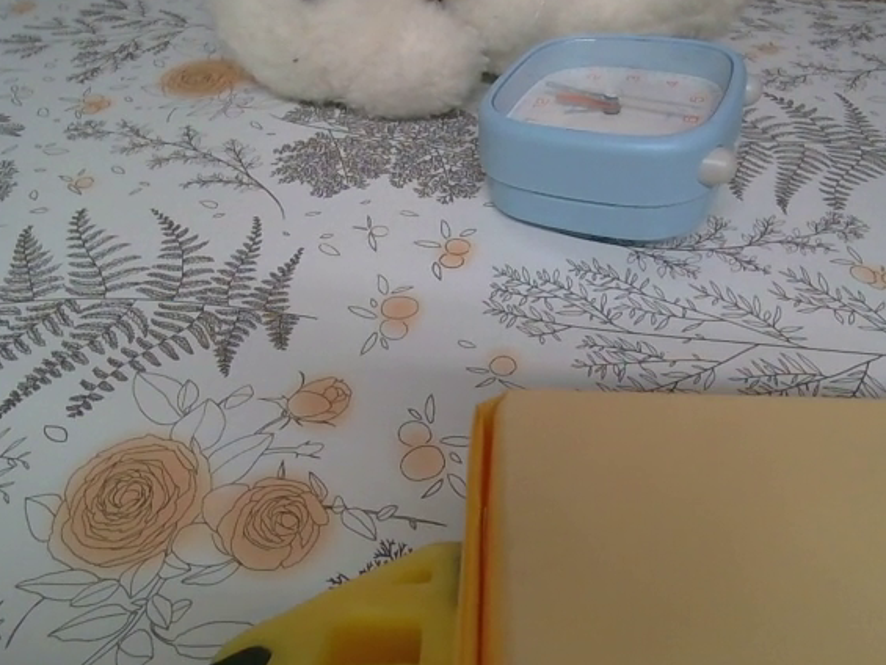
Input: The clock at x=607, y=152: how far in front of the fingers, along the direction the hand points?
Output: around 13.6 centimeters
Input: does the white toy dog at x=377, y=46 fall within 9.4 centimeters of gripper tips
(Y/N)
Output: N
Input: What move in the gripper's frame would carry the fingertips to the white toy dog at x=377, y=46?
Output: left by 4.2 centimeters, up by 7.7 centimeters and forward by 21.6 centimeters
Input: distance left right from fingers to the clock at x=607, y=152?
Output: right by 4.2 centimeters
